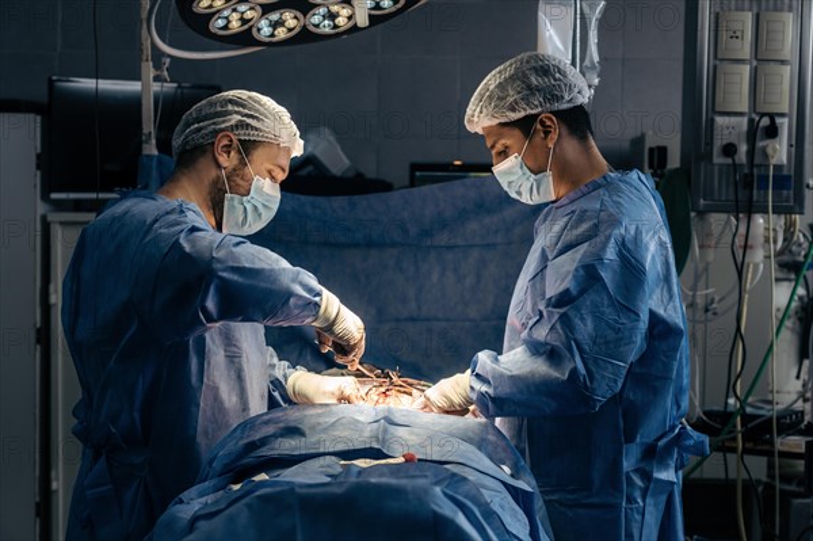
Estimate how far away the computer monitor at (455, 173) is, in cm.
414.8
